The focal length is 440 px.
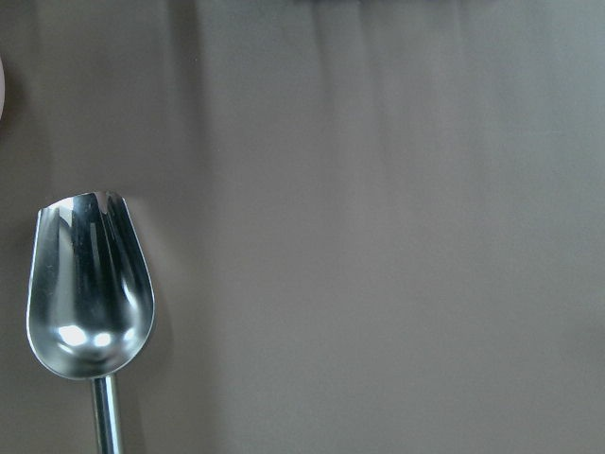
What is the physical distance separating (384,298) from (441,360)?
0.244 feet

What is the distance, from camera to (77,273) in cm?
34.9

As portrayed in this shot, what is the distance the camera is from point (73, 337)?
0.338 m

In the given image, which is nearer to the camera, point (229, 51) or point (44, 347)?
point (44, 347)

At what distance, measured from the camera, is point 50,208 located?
1.167ft

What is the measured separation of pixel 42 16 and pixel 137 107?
0.113 metres

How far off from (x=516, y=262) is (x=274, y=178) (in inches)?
8.85

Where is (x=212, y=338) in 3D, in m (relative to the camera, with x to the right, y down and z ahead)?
(-0.079, 0.097, 0.376)

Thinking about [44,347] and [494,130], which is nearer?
[44,347]

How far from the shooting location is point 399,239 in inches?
15.02

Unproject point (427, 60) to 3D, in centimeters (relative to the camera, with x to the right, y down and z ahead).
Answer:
(10.9, -14.5, 38.4)

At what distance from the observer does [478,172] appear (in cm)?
38.4

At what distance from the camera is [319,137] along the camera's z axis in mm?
380

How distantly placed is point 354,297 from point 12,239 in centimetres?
29.6

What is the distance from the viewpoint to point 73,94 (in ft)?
1.227

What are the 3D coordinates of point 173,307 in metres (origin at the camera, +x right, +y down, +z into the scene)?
(-0.112, 0.071, 0.375)

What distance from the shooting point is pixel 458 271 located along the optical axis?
383 mm

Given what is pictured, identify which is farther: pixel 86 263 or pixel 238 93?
pixel 238 93

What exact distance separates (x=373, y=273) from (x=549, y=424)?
0.673 ft

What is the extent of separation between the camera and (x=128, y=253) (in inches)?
13.92

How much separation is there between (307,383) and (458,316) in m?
0.143
